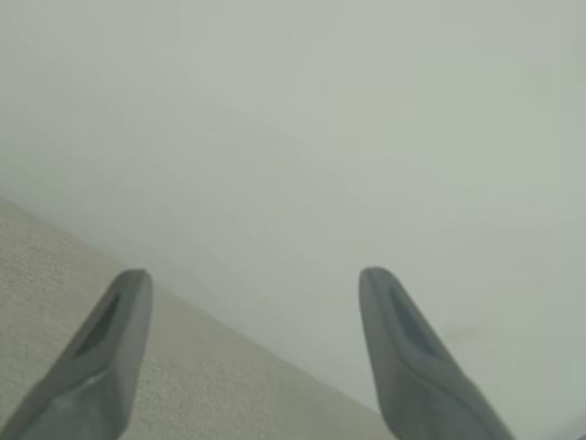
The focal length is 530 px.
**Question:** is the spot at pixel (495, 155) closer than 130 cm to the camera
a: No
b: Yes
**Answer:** b

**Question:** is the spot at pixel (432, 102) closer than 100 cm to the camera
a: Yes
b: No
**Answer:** a

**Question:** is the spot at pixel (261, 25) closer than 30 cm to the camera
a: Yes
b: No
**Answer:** b

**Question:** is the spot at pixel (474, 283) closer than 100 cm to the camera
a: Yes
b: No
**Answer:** a

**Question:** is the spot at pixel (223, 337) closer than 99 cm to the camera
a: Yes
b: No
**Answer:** a

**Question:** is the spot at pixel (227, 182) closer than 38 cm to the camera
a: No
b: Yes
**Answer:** a

